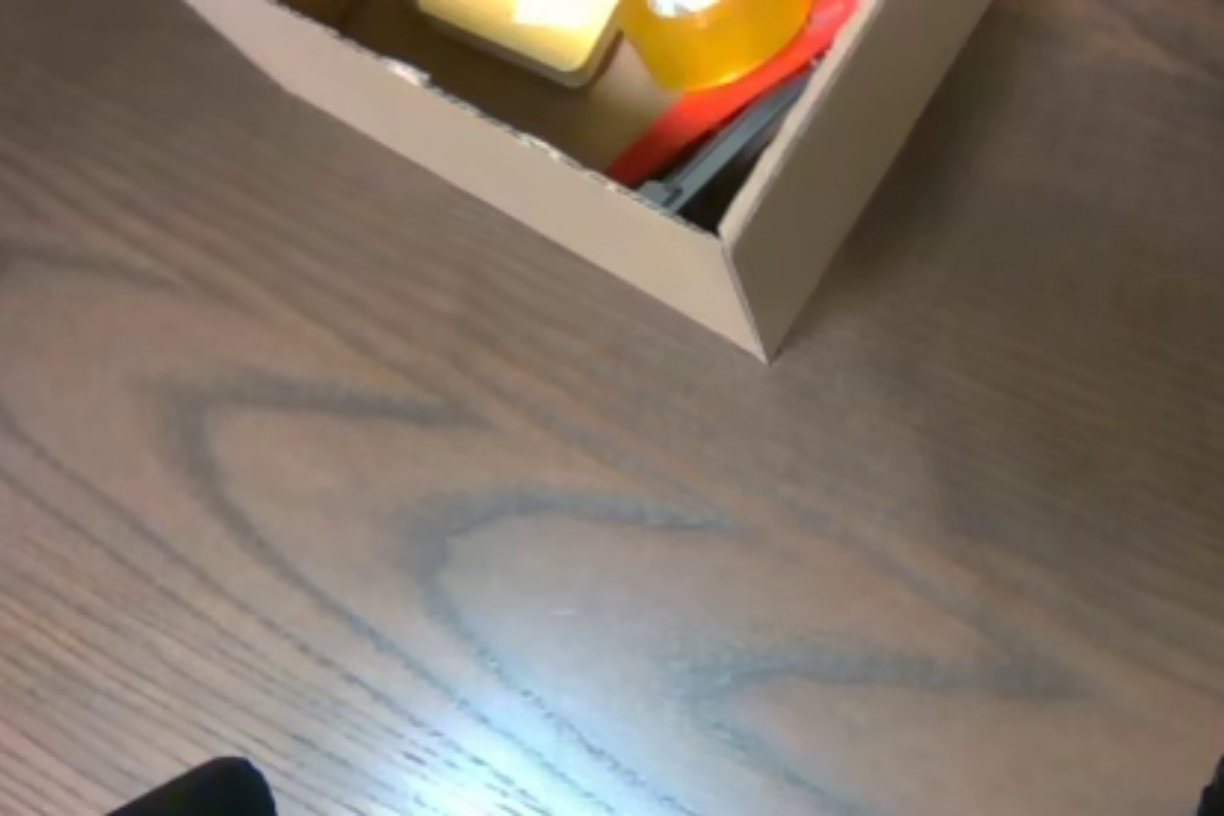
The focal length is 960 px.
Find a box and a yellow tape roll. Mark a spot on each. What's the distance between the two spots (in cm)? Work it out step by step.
Box: pixel (734, 273), depth: about 20.4 cm
Yellow tape roll: pixel (719, 1), depth: about 25.7 cm
Difference in the image plane: about 8.5 cm
Depth difference = 25.7 - 20.4 = 5.3 cm
Distance = sqrt(difference in the image plane^2 + depth difference^2) = sqrt(8.5^2 + 5.3^2) = 10.0 cm
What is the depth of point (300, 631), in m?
0.30
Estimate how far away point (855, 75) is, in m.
0.21
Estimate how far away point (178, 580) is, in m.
0.31
